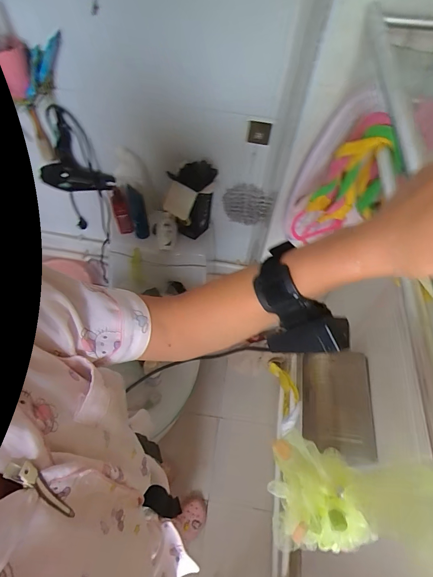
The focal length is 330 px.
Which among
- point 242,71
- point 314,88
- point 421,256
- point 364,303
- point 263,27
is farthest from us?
point 364,303

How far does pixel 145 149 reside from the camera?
1015 mm

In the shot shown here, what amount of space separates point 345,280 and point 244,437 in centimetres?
131.5

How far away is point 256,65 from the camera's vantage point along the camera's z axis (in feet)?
2.481

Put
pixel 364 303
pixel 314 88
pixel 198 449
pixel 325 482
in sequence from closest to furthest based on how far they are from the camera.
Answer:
pixel 325 482 → pixel 314 88 → pixel 364 303 → pixel 198 449

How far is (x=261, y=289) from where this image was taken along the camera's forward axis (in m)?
0.283

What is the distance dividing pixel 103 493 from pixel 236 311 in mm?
201

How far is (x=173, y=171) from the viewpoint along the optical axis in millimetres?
928

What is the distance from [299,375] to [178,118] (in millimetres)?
905

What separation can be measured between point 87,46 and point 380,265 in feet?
2.869

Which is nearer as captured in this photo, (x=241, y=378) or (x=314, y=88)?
(x=314, y=88)

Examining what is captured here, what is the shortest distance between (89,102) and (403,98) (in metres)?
0.771

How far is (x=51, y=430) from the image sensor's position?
0.810ft

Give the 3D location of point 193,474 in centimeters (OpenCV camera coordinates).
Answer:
(-9.5, 76.8, 137.0)

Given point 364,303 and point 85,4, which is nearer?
point 85,4

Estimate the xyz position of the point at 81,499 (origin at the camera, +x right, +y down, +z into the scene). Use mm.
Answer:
(-107, 168, 265)

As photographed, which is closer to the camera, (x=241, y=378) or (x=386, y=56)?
(x=386, y=56)

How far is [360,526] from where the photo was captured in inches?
15.94

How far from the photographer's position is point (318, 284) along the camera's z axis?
10.35 inches

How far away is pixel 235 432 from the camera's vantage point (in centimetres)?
142.0

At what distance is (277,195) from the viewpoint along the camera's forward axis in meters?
1.027

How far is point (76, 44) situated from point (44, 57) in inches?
3.19

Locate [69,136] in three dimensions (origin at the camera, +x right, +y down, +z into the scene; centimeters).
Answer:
(-41.9, -43.4, 94.7)
